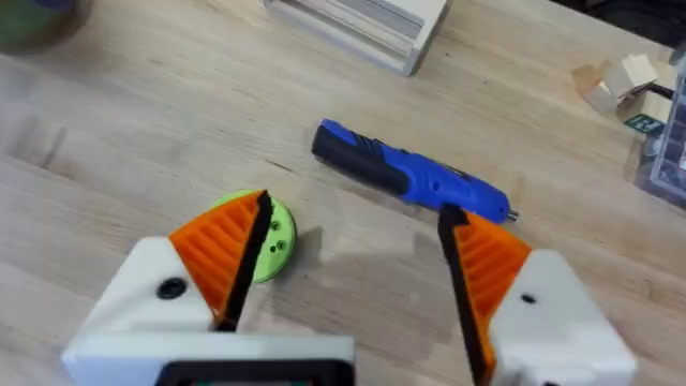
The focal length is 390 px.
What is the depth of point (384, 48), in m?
0.430
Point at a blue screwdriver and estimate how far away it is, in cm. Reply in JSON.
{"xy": [413, 177], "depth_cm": 36.1}
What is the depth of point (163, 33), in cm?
42.5
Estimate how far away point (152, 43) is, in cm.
42.1
